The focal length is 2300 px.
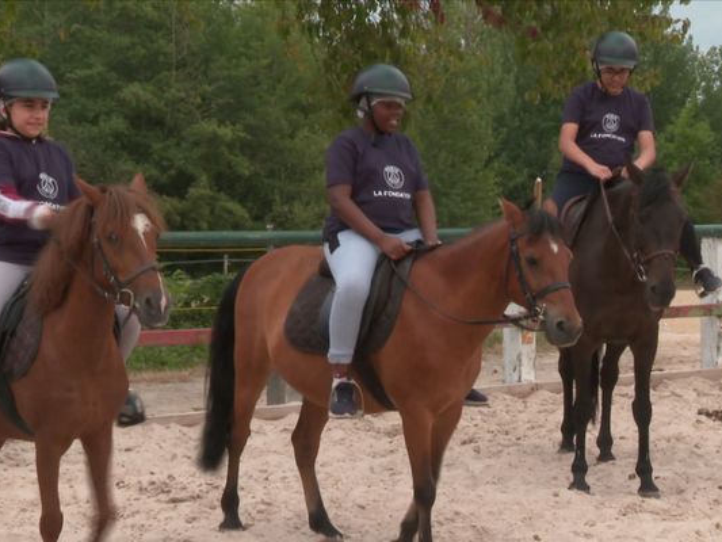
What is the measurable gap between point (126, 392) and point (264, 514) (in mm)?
3100

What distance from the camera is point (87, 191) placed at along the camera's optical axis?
363 inches

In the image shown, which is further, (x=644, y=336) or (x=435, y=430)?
(x=644, y=336)

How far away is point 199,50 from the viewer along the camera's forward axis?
65.1m

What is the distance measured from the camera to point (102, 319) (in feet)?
31.3

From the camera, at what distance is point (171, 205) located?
60.4m

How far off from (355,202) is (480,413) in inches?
258

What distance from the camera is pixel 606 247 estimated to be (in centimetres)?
1446

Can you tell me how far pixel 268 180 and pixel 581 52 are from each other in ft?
145

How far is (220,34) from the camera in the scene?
217 feet

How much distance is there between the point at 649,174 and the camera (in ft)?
45.5

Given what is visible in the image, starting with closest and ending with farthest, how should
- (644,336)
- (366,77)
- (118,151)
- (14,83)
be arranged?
(14,83) < (366,77) < (644,336) < (118,151)

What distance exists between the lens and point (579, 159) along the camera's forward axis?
15.1 metres

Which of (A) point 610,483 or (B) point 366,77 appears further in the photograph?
(A) point 610,483

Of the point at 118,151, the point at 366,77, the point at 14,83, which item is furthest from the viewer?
the point at 118,151

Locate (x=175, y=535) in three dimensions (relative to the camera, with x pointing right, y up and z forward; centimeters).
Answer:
(-96, -137, 1191)

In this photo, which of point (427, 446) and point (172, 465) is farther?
point (172, 465)

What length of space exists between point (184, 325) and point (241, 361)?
12.6 m

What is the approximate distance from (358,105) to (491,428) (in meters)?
5.76

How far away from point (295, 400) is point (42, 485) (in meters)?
9.15

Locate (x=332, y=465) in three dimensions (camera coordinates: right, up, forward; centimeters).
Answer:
(-18, -125, 1483)

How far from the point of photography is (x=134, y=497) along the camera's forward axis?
43.4 ft

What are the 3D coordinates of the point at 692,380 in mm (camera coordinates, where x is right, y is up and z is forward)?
(3003, -987, 20833)
